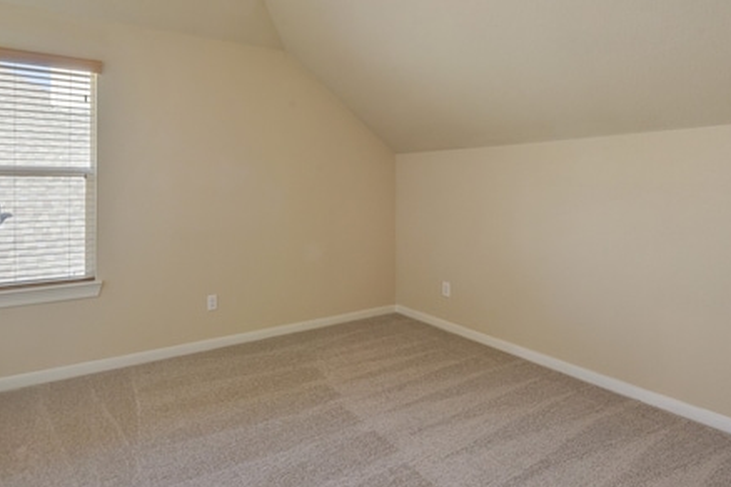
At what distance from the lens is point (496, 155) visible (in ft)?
11.4

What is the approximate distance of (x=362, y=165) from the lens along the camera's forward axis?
4.07 metres

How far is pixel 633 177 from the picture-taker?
2774mm

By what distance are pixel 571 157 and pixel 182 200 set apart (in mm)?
2700

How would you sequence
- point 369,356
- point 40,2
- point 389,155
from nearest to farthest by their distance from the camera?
point 40,2
point 369,356
point 389,155

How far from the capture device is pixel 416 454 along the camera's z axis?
2.16 meters

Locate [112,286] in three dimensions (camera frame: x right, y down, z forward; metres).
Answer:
(-1.72, 0.28, 2.79)

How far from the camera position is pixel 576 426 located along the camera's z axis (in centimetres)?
250

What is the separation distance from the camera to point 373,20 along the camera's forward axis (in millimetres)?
2674

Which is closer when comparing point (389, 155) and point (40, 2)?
point (40, 2)

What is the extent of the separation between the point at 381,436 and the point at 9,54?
296cm

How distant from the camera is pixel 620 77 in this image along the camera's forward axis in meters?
2.38

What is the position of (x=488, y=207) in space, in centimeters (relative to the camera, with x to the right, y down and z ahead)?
(94, -30, 357)

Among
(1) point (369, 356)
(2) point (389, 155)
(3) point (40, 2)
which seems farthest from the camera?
(2) point (389, 155)

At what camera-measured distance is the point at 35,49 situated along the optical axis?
2332 millimetres

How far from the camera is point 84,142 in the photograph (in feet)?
8.41

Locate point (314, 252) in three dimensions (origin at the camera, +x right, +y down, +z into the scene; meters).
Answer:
(-0.47, 0.07, 3.80)

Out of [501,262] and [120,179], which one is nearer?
[120,179]

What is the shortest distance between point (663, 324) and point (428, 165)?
80.9 inches

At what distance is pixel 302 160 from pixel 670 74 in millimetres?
2438

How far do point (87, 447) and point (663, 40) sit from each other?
329 centimetres

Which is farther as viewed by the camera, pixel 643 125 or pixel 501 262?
pixel 501 262

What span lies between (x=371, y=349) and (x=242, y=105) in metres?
2.13
